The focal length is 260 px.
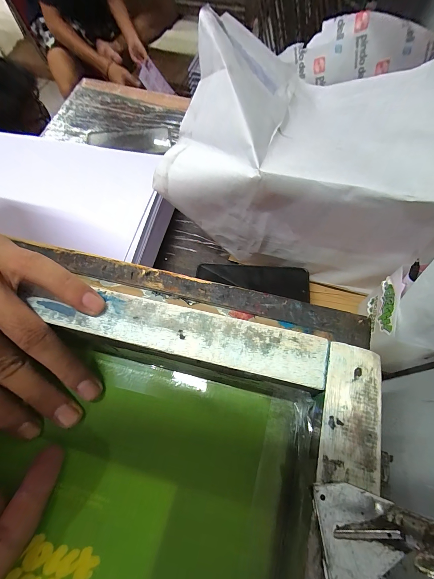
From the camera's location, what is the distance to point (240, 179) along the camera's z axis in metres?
0.299

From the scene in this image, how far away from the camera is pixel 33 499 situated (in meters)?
0.133

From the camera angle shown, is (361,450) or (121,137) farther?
(121,137)

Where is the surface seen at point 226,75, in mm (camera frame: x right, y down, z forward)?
(12, -216, 310)

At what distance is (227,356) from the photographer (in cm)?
13.9

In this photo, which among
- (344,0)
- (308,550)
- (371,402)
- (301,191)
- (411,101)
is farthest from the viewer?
(344,0)

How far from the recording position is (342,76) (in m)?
0.466

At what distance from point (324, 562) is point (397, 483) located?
0.246 meters

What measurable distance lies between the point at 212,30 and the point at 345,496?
0.423 metres

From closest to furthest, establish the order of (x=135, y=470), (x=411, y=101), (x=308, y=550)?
(x=308, y=550) → (x=135, y=470) → (x=411, y=101)

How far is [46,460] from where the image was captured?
0.472 ft

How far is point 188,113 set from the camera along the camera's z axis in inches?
13.68

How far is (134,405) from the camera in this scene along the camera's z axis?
16.6 cm

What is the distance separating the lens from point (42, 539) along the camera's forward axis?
0.430 feet

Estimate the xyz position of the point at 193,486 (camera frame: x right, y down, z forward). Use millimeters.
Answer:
(-14, 121, 139)

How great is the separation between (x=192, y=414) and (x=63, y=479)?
8.9cm

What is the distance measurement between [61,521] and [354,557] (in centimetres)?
15.9

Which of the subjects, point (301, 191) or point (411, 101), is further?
point (411, 101)

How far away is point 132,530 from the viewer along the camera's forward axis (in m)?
0.130

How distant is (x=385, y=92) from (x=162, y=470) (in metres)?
0.520

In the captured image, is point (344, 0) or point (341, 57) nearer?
point (341, 57)

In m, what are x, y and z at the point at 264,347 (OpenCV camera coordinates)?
(0.027, 0.035, 0.141)

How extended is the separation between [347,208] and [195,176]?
17.9 centimetres
